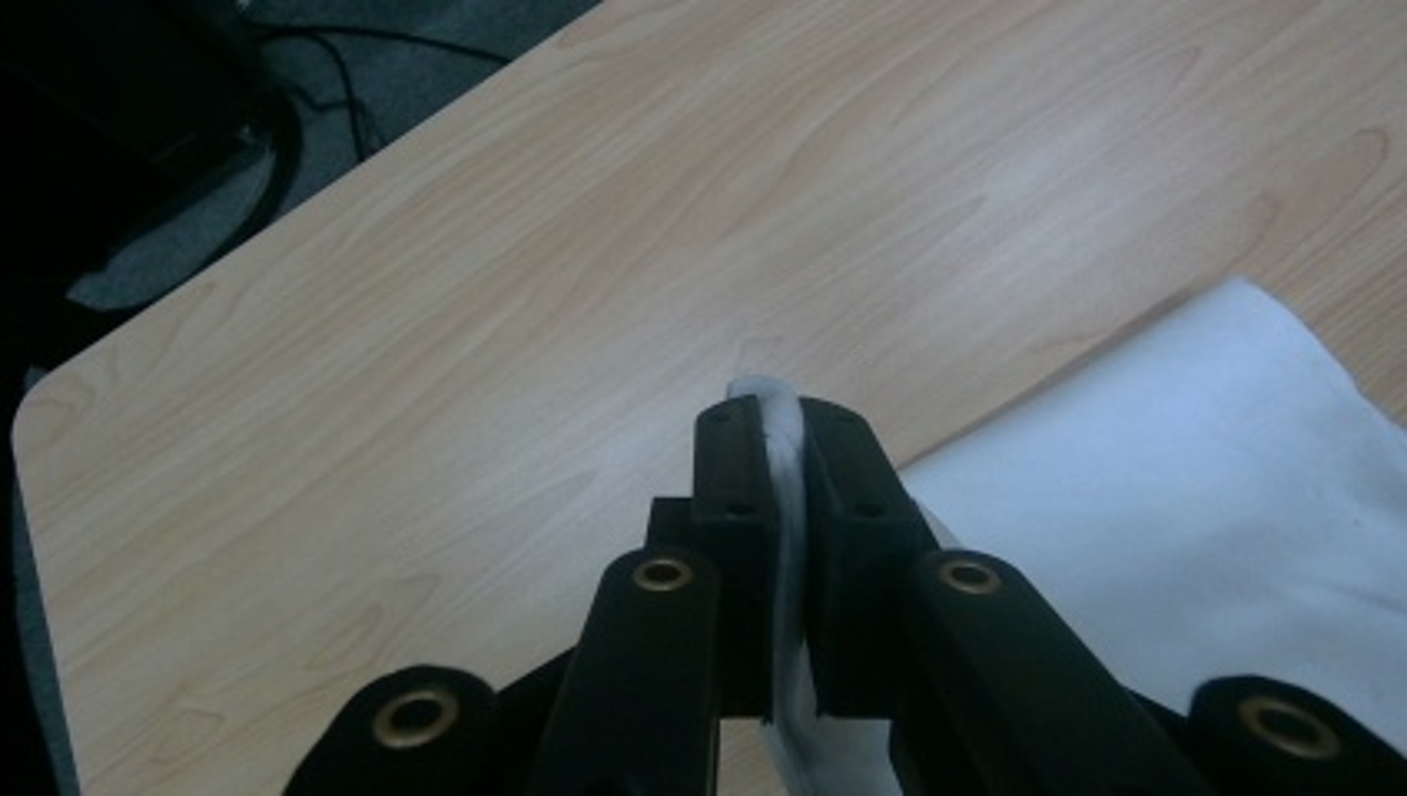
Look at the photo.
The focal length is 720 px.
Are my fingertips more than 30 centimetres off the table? nope
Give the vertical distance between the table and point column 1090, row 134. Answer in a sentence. Its height is 0.0 centimetres.
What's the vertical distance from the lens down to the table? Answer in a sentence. The camera is at 25.0 centimetres.
